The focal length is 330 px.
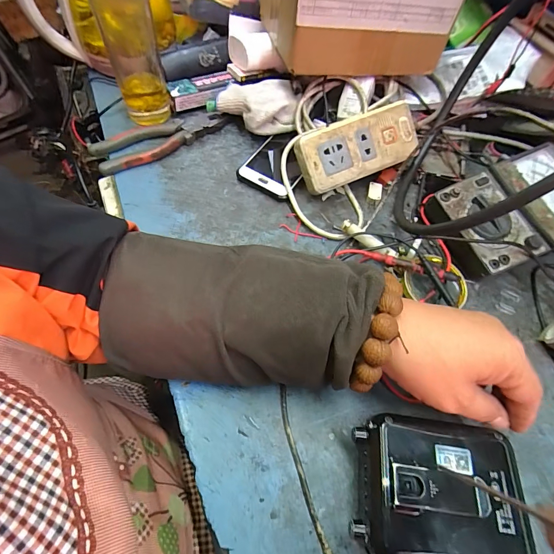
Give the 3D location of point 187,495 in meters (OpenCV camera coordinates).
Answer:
(-0.080, 0.196, 0.298)

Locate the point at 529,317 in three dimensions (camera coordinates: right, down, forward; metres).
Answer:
(0.270, 0.044, 0.356)

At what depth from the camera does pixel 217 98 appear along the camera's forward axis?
46.4cm

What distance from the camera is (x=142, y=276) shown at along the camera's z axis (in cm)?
24.4

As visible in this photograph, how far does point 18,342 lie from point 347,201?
0.362 metres

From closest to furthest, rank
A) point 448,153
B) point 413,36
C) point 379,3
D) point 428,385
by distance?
point 428,385 → point 379,3 → point 413,36 → point 448,153

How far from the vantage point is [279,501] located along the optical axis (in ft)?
0.836

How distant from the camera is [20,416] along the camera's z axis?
0.164 metres

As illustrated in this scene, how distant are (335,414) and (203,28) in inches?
24.02

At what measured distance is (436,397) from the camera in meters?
0.232

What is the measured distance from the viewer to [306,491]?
0.256m

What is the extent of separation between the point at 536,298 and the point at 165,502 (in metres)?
0.422

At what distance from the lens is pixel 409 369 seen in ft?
0.759

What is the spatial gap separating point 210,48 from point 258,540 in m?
0.596

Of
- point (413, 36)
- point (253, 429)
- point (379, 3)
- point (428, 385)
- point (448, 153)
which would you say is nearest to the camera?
point (428, 385)

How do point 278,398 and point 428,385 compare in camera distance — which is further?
point 278,398

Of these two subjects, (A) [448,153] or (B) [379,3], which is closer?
(B) [379,3]

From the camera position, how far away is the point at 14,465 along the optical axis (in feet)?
0.498

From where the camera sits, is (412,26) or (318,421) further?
(412,26)

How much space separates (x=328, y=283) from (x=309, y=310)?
0.082 ft

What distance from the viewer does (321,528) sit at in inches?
9.66

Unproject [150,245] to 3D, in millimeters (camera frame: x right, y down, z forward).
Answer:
(-102, -25, 267)

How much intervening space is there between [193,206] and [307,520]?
0.331 metres
